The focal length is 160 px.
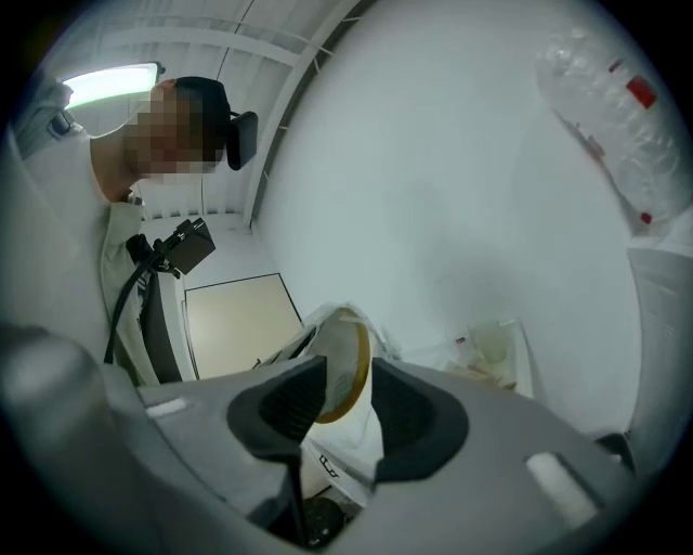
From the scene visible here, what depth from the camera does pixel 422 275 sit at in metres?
0.560

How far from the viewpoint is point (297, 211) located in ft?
3.913

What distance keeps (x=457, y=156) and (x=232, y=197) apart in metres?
2.428

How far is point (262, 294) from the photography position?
1.430 metres

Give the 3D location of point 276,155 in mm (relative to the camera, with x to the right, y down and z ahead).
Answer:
(-741, -1251, 1416)

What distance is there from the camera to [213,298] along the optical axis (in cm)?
121.9

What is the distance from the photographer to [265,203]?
1737 mm

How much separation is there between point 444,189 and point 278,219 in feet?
4.750

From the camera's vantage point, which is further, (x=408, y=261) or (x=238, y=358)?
(x=238, y=358)

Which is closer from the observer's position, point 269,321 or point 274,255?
point 269,321

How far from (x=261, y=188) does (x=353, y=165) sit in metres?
1.631

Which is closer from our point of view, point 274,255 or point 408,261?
point 408,261

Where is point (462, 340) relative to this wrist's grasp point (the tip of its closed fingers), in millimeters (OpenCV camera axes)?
(350, 144, 301)

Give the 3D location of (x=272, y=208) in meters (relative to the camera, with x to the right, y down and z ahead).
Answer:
(-0.805, -0.709, 1.597)

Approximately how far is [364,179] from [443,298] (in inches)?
23.84

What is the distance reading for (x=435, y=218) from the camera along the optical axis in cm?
49.4

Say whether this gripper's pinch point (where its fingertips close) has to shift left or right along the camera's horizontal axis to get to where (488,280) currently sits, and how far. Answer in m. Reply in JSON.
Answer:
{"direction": "right", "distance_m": 0.427}

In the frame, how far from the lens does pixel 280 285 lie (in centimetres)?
156.0

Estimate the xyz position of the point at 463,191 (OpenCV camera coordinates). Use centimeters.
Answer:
(36.0, -25.8, 41.0)

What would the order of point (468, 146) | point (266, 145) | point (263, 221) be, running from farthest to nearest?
point (263, 221) > point (266, 145) > point (468, 146)

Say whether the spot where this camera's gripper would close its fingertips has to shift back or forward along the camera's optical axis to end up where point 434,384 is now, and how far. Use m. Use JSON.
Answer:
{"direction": "back", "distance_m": 0.042}

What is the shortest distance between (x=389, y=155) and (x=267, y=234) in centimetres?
163.3

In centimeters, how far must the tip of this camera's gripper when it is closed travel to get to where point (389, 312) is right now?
62.7

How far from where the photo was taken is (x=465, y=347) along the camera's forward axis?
409 millimetres

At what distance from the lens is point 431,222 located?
508 millimetres

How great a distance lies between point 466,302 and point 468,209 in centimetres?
29.2

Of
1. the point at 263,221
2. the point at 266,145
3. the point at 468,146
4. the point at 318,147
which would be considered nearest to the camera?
the point at 468,146
